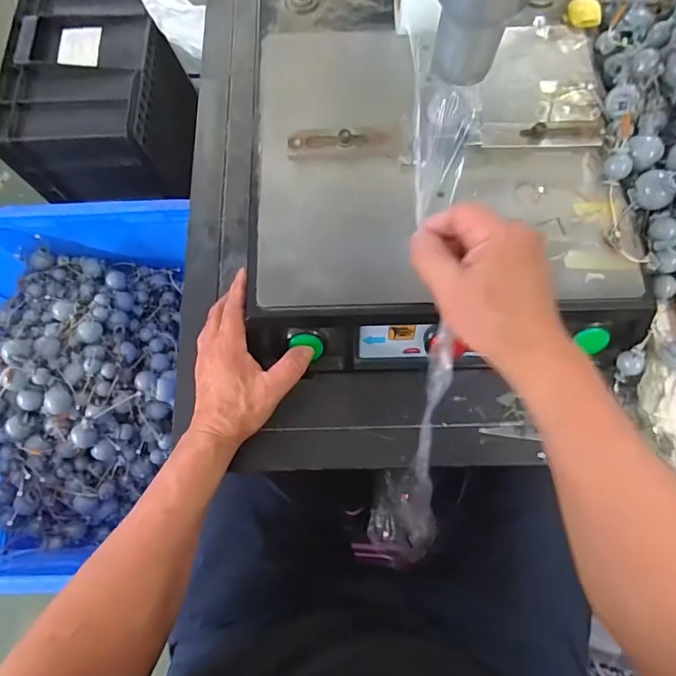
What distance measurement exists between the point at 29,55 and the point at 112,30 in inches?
5.82

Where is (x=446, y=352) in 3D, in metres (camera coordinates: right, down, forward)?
(0.079, 0.010, 0.360)

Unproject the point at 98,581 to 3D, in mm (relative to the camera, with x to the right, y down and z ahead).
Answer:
(-180, 182, 366)

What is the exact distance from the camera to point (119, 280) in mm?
847

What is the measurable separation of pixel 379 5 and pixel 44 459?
783 mm

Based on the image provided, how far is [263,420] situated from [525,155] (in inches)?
14.60

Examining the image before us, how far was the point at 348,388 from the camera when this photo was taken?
0.513 metres

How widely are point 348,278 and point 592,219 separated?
0.244 m

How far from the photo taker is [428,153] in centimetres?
41.0

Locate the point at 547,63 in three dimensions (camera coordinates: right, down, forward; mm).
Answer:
(233, -306, 542)

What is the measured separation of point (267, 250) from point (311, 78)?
8.31 inches

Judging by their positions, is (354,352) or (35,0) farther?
(35,0)

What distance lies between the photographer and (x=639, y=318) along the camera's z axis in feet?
1.538

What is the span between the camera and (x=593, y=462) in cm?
31.5

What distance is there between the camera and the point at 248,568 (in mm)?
496

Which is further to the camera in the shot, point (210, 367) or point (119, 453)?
point (119, 453)

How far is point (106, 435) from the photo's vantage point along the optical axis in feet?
2.481

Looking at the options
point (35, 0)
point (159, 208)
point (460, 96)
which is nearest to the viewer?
point (460, 96)

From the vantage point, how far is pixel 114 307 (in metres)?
0.810

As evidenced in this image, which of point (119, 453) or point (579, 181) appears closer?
point (579, 181)

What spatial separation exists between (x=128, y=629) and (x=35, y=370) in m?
0.504

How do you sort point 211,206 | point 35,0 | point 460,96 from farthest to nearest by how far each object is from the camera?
point 35,0 → point 211,206 → point 460,96

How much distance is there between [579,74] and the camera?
538 mm
